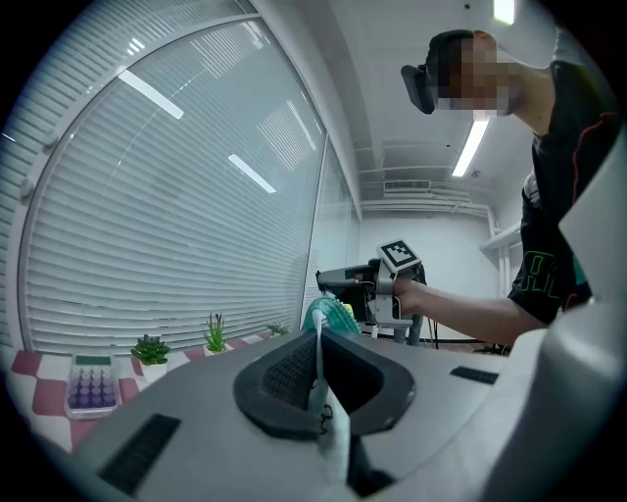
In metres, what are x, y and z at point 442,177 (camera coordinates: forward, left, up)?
(2.290, -2.573, 1.532)

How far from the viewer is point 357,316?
272 mm

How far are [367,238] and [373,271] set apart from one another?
300.2 centimetres

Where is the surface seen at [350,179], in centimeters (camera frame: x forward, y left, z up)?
(199.5, -49.4, 106.0)

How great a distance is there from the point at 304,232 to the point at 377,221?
268.3cm

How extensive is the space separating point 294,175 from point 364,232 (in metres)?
2.63

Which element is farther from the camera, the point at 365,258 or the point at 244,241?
the point at 365,258

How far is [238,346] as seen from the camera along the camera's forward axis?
0.40 metres

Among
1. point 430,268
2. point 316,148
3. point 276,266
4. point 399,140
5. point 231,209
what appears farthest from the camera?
point 430,268

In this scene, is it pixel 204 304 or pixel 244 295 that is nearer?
pixel 204 304

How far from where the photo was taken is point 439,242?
98.84 inches

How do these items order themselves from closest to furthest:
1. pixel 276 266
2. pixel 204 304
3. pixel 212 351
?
1. pixel 212 351
2. pixel 204 304
3. pixel 276 266

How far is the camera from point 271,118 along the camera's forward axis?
21.92 inches

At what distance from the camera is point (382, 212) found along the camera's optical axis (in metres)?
3.10

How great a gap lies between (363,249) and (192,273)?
3.01m

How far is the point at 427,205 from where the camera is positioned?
8.094 ft

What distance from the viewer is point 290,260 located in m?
0.78

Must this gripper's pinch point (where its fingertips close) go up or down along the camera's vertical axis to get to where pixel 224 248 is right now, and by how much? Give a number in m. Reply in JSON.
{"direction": "up", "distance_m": 0.068}

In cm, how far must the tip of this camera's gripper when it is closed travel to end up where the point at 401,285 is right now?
18.5

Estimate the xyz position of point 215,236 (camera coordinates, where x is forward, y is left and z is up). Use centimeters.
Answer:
(40.8, 31.4, 5.0)

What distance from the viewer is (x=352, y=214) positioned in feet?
7.43

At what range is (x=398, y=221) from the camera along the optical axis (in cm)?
292.6

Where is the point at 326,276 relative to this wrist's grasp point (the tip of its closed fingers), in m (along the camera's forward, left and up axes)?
(0.171, -0.012, 0.007)

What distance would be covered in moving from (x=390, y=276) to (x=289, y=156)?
793 millimetres

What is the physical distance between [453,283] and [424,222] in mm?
1388

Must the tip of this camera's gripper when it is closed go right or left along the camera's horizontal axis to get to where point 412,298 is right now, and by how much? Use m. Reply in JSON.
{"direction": "right", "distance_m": 0.154}

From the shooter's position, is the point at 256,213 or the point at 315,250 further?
the point at 315,250
